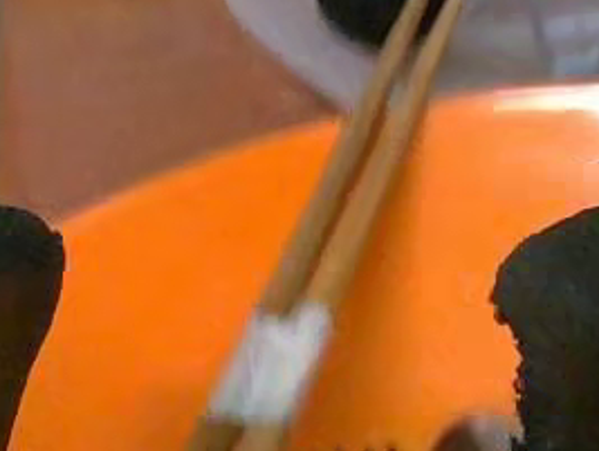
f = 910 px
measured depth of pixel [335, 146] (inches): 7.9
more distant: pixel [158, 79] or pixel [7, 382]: pixel [158, 79]
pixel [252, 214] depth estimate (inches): 7.7
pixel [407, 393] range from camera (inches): 8.2
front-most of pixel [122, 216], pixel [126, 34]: pixel [122, 216]
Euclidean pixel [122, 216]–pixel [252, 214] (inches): 1.1
